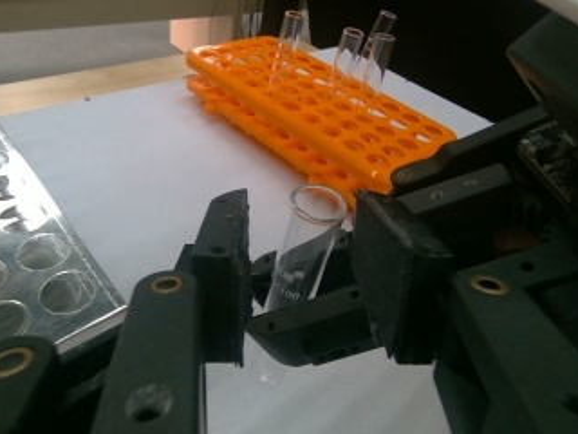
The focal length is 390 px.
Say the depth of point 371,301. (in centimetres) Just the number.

9.0

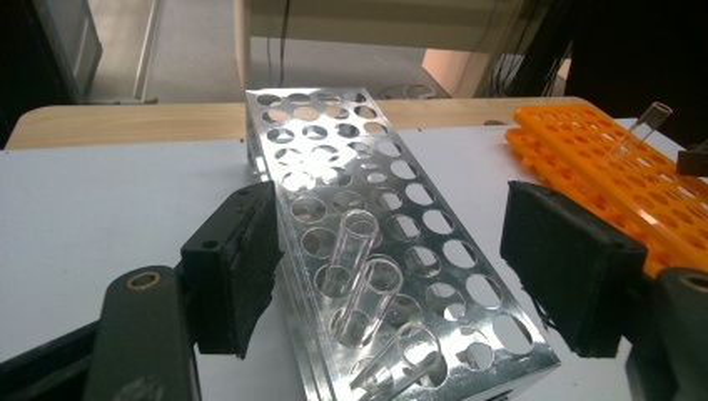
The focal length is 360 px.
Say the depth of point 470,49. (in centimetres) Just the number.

161.7

